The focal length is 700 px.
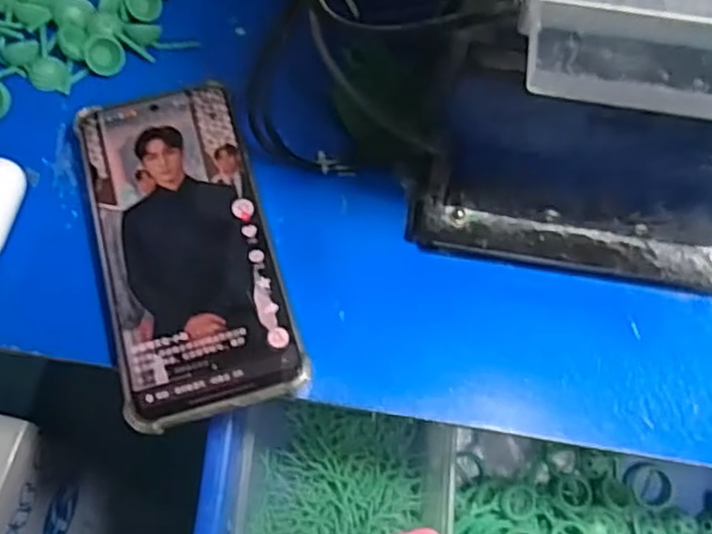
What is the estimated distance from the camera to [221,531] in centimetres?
35.4

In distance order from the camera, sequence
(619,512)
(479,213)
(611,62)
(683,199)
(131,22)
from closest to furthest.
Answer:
(611,62) < (683,199) < (479,213) < (131,22) < (619,512)

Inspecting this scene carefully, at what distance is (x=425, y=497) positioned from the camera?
1.300 feet

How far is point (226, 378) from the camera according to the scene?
0.29 meters

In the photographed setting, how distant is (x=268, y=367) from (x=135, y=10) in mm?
220

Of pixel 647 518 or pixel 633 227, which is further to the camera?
pixel 647 518

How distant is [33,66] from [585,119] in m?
0.28

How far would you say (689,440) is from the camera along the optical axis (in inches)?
11.82

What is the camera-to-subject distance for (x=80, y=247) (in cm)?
32.3

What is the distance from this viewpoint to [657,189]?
291mm

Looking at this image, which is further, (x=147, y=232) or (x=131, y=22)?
(x=131, y=22)

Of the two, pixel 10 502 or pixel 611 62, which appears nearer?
pixel 611 62

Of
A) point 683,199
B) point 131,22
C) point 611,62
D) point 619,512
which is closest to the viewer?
point 611,62

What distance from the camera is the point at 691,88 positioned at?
6.79 inches

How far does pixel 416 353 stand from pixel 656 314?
11.2cm

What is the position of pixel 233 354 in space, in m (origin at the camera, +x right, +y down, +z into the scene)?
(-0.052, 0.037, 0.297)

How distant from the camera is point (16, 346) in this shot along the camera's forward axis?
0.30 metres

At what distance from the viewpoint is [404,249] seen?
1.096ft

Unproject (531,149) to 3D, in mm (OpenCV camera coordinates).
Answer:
(67, -45, 270)

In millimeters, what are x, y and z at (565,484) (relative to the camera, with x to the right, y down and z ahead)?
(123, 128, 419)

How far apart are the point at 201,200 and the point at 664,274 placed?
212 millimetres

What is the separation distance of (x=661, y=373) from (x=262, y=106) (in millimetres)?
214

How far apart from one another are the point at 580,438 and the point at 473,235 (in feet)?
0.32
